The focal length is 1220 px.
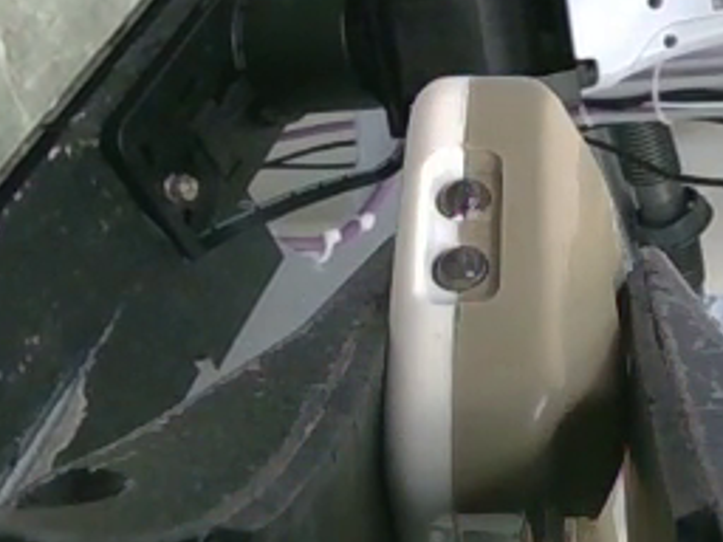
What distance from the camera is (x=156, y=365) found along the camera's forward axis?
496 millimetres

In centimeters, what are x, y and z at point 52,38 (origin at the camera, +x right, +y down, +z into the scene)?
(-10.8, -8.4, 45.3)

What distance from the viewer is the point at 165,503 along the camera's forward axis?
7.8cm

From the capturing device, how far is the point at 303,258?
58.2 centimetres

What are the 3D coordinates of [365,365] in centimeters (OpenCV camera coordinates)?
(0.1, 0.8, 10.6)

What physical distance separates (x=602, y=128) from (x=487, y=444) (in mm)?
774

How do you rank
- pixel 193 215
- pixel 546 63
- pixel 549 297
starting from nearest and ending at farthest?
pixel 549 297 < pixel 546 63 < pixel 193 215

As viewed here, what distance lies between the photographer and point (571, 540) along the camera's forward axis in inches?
4.84

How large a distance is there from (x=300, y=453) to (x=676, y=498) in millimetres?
27

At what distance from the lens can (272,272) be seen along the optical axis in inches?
22.15

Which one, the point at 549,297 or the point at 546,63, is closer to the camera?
the point at 549,297

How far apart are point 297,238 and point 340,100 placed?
85 millimetres

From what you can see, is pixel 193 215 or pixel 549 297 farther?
pixel 193 215

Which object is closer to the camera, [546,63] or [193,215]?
[546,63]

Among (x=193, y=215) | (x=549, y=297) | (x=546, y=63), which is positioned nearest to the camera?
(x=549, y=297)

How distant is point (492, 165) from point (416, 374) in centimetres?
2.2

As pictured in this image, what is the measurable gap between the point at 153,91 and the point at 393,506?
0.39 m

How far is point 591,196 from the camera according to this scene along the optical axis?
0.394ft

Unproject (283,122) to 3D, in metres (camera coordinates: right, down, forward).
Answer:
(-0.032, -0.066, 0.545)

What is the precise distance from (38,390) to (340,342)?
35.4 cm

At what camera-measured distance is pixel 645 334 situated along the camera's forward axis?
11.0 centimetres

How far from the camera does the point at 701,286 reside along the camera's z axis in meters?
1.04

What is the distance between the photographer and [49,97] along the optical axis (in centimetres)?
45.3
